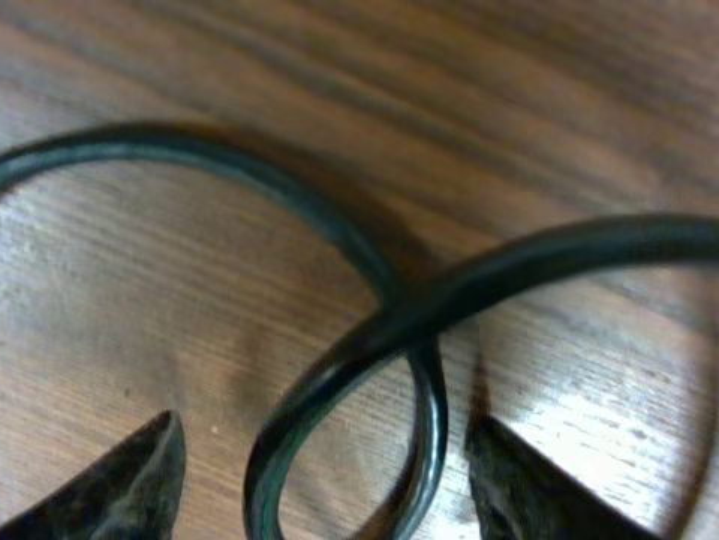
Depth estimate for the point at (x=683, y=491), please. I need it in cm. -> Somewhere near 10.1 cm.
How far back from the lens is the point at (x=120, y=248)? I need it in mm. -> It's 94 mm away.
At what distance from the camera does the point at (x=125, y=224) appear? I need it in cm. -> Approximately 9.2 cm.
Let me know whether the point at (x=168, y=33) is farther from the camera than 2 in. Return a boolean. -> True
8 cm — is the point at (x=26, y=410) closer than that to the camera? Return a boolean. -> False
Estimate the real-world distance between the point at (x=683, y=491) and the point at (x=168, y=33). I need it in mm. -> They're about 131 mm apart.
